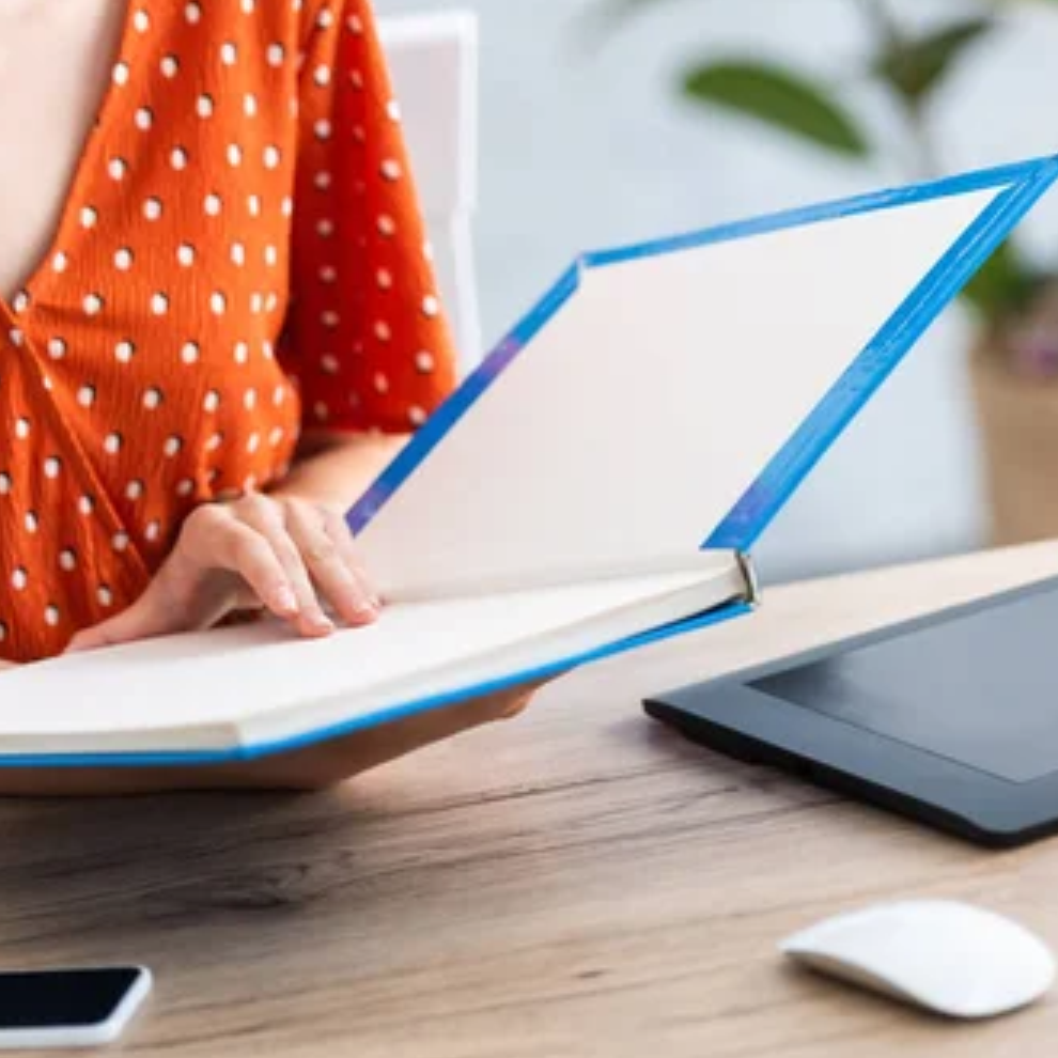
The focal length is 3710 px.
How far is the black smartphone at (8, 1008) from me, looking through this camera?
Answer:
Roughly 1398 millimetres.
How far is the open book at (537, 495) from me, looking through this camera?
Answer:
Roughly 1590 millimetres.
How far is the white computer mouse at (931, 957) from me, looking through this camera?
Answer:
Roughly 1337 millimetres.
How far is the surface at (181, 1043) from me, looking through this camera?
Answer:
Roughly 1367 millimetres.
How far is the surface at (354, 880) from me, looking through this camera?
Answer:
Roughly 1507 millimetres.
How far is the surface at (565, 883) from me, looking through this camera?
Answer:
Roughly 1482 millimetres.
